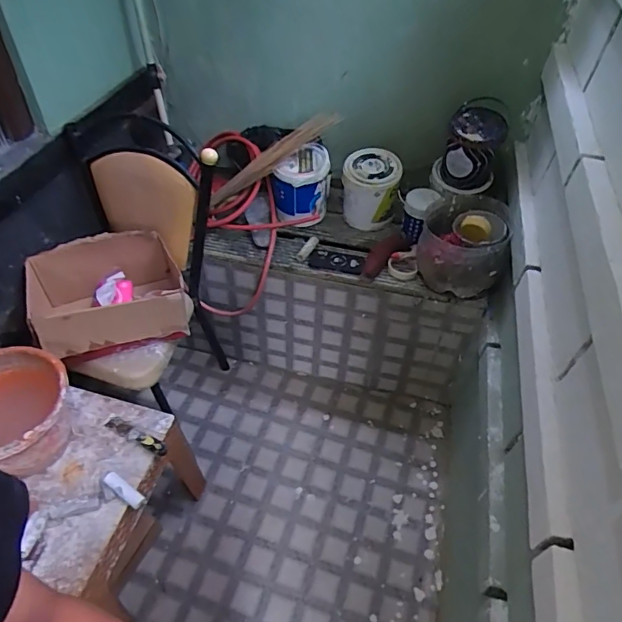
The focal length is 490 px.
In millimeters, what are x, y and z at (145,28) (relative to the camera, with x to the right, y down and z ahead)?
(-455, -774, 1330)

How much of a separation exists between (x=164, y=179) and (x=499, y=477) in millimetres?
1054

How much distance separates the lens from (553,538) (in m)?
0.716

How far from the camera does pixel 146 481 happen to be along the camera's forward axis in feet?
3.629

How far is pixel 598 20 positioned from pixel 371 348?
3.397 feet

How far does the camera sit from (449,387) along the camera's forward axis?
166.3 cm

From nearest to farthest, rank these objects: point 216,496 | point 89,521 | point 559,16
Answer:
point 89,521, point 559,16, point 216,496

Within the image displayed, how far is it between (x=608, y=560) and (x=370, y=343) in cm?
100.7

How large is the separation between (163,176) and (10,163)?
12.80 inches

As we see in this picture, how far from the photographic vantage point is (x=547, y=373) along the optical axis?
0.920 m

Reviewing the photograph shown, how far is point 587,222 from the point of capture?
809 millimetres

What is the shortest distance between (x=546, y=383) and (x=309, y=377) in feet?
3.251

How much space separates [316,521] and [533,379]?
2.758ft

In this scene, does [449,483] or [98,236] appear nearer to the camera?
[98,236]

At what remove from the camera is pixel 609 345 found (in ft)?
2.101

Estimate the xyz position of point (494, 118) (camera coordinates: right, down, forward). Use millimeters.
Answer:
(483, -507, 1280)

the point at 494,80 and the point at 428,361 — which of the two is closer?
the point at 494,80

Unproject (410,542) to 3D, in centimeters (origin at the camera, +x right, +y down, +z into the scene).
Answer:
(29.7, 69.3, 145.2)

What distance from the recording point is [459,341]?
60.05 inches

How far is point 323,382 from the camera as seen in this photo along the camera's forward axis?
177.9 centimetres

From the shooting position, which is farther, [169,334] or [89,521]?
[169,334]

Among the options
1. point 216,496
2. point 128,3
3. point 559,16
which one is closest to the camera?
point 559,16

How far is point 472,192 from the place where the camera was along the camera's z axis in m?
1.403
